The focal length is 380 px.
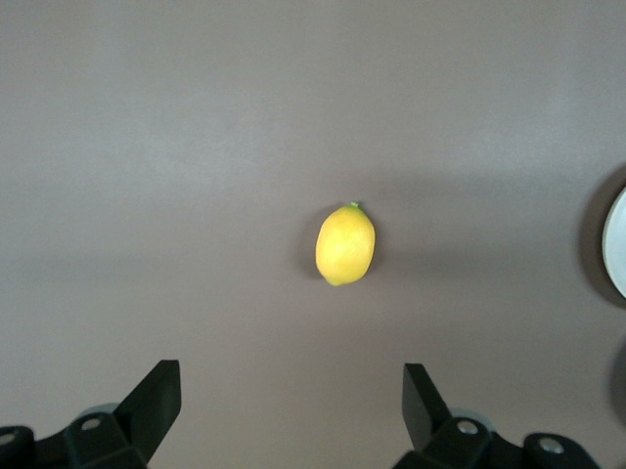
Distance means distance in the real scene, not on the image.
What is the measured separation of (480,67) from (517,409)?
0.43 meters

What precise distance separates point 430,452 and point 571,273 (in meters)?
0.47

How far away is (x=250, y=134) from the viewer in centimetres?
43.1

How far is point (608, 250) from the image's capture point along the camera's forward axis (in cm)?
43.7

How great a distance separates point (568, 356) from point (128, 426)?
0.54 m

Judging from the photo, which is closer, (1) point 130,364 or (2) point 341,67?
(2) point 341,67

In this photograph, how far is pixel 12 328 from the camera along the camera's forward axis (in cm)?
47.1

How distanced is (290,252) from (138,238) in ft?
0.60

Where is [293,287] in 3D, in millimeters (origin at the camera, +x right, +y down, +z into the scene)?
(-27, 60, 463)

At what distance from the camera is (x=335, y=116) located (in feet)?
1.40

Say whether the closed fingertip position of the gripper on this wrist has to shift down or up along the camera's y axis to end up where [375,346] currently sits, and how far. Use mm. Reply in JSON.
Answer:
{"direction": "down", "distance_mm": 73}

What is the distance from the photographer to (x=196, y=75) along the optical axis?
42.0cm

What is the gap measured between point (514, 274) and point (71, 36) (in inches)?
22.73

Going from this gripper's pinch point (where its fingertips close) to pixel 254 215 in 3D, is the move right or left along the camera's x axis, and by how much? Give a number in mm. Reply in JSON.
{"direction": "left", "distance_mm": 62}

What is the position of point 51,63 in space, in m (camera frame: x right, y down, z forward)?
(-0.293, -0.195, 0.416)

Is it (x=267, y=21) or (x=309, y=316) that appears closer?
(x=267, y=21)

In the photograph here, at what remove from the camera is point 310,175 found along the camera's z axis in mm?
440

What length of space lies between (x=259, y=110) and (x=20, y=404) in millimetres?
486

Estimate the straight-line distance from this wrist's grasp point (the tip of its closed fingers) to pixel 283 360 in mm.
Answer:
330

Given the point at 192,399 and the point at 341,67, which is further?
the point at 192,399

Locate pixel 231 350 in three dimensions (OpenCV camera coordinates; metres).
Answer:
(-0.107, 0.141, 0.477)

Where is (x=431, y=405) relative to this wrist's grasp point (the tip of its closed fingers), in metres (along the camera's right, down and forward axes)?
(0.046, -0.010, -0.048)

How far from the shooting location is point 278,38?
1.356 ft

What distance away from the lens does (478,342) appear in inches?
18.76

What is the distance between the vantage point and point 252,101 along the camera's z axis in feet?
1.39
